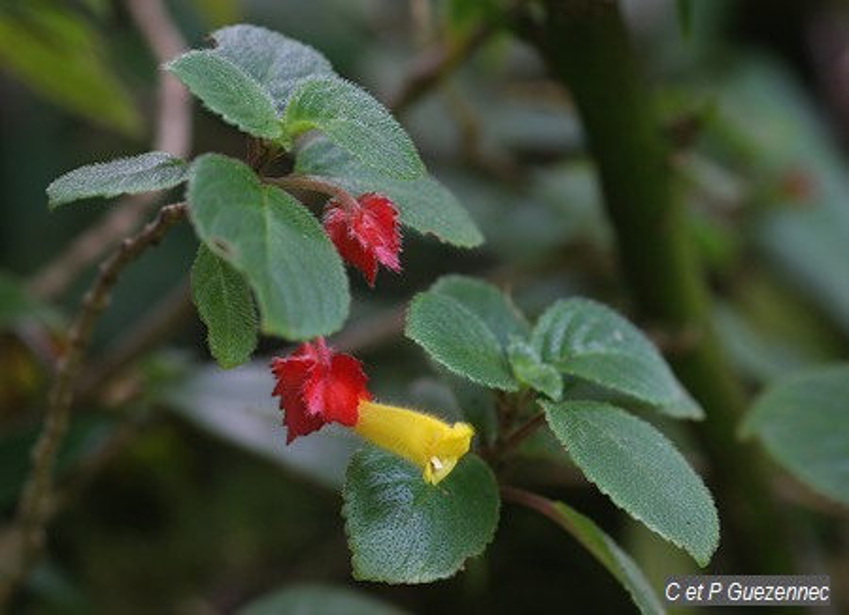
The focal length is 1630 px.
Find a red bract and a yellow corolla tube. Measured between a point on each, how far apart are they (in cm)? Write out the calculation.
Red bract: at (317, 389), depth ~ 35.0 cm
Yellow corolla tube: at (416, 438), depth ~ 35.3 cm
Gap across the image ~ 2.4 cm
Depth gap = 35.3 - 35.0 = 0.3 cm
Total distance = sqrt(gap across the image**2 + depth gap**2) = sqrt(2.4**2 + 0.3**2) = 2.4 cm
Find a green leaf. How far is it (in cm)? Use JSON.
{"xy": [270, 248], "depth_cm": 31.6}
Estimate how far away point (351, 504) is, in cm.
35.5
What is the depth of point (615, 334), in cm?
40.2
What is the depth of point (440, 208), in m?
0.381
